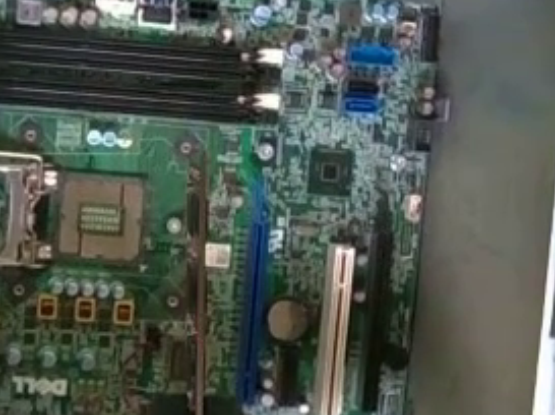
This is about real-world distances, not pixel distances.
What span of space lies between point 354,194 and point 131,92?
0.394ft

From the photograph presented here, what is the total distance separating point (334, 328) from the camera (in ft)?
1.312

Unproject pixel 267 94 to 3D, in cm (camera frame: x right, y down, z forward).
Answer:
(-0.5, -5.2, 37.3)

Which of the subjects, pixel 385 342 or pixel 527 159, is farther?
pixel 385 342

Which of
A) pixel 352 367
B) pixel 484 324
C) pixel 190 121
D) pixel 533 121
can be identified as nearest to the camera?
pixel 533 121

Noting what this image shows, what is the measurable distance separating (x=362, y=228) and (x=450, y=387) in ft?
0.272

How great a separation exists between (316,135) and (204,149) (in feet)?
0.181

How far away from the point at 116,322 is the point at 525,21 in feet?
0.722

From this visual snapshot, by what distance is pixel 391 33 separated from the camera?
401 mm

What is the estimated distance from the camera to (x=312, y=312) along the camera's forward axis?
407mm

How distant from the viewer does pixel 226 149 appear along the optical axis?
389 millimetres

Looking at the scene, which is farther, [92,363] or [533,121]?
[92,363]

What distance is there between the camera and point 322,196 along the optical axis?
1.318 feet

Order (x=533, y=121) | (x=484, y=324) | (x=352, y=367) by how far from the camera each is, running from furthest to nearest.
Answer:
(x=352, y=367) → (x=484, y=324) → (x=533, y=121)

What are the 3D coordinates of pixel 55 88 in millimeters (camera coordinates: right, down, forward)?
(-103, -56, 364)

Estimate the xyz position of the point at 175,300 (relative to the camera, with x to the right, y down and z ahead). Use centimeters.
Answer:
(-5.0, 4.5, 39.1)

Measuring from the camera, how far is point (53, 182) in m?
0.372

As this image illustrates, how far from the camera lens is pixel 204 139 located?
15.22 inches

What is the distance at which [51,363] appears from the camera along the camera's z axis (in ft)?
1.220

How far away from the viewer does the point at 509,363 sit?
1.098 feet

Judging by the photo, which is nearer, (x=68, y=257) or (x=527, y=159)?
(x=527, y=159)

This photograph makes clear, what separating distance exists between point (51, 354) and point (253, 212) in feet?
0.387

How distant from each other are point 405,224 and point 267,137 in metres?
0.082
